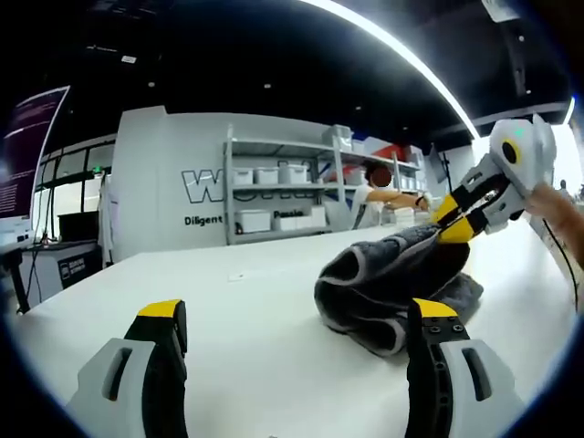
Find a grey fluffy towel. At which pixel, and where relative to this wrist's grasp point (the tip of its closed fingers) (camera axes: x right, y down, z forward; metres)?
(383, 287), offset (0.081, 0.012, 0.028)

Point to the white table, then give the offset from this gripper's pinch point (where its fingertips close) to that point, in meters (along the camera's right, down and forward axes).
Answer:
[245, 301], offset (-0.076, 0.081, 0.155)

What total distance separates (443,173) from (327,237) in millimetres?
1609

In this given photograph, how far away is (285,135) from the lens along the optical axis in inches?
119.07

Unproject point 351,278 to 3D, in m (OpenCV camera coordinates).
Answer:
(0.050, 0.054, 0.161)

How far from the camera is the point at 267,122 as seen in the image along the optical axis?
2.908 m

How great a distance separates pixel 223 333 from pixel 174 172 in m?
2.679

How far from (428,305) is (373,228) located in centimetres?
132.1

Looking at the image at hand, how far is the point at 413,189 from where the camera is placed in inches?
147.77

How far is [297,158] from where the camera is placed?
3119mm

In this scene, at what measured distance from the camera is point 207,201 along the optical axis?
8.070 ft

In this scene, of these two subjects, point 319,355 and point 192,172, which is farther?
point 192,172

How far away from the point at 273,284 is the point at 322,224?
2.375 m

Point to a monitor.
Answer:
[23, 164]

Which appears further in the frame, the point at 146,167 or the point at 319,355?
the point at 146,167

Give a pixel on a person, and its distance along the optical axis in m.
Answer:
[376,193], 1.451 m

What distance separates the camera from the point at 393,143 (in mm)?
4424

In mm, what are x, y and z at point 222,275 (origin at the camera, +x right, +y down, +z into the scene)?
(-176, 137, 430)

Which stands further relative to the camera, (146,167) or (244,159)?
(244,159)

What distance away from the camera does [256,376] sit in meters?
0.118

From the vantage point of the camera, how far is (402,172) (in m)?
4.143
